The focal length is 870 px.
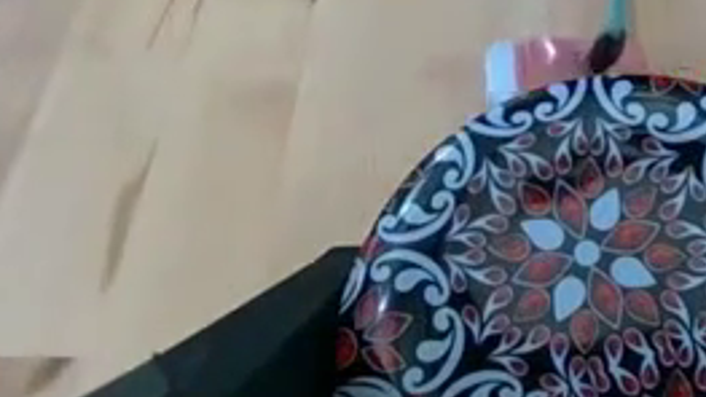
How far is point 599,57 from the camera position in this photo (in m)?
0.288

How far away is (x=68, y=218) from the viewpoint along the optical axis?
29.5cm

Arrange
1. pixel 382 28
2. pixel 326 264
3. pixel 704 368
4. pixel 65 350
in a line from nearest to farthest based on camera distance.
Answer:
pixel 704 368 < pixel 326 264 < pixel 65 350 < pixel 382 28

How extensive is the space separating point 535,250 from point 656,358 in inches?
0.61

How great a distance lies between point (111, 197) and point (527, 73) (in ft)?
0.450

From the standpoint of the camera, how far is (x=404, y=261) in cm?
8.8

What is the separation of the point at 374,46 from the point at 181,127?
0.240 ft

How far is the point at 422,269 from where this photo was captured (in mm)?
87

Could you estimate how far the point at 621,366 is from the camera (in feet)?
0.261

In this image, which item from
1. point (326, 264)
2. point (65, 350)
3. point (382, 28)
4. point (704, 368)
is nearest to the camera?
point (704, 368)

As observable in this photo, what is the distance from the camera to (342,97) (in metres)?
0.314

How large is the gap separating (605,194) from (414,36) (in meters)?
0.250

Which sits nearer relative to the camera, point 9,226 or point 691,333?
point 691,333

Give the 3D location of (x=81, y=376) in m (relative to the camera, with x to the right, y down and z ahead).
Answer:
(-0.072, 0.048, 0.263)

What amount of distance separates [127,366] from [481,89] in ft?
0.471

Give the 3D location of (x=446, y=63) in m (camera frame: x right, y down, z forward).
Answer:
(0.035, -0.050, 0.319)

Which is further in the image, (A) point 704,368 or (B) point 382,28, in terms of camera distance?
(B) point 382,28

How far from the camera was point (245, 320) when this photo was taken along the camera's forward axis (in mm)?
86

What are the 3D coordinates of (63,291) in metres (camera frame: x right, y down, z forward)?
(-0.082, 0.026, 0.280)

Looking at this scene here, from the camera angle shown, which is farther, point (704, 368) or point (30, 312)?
point (30, 312)

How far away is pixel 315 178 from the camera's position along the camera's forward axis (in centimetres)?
29.5

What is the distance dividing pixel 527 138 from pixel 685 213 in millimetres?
18

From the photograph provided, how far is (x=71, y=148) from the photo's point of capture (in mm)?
310
